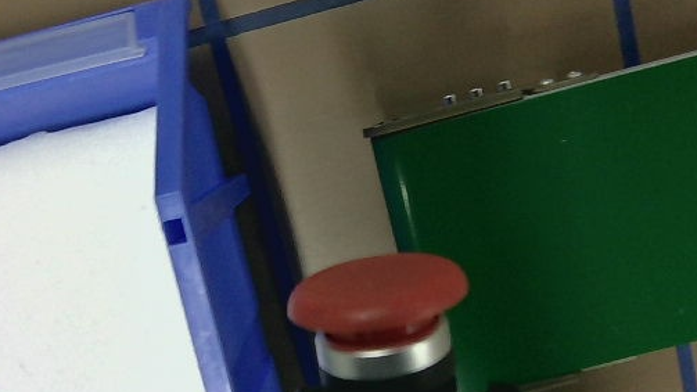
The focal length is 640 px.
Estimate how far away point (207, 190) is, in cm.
32.8
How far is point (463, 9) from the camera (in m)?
0.385
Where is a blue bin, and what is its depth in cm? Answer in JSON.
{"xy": [118, 64], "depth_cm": 32.3}
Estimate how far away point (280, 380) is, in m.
0.420
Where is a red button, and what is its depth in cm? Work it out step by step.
Location: (377, 301)
Edge pixels: (289, 315), (468, 287)
Span in pixels = √((468 - 289)² + (315 - 287)²) = 181 px
Actual span ≈ 3.9 cm
Depth = focal length · actual span / span in pixels = 640 · 3.9 / 181 = 13.8 cm
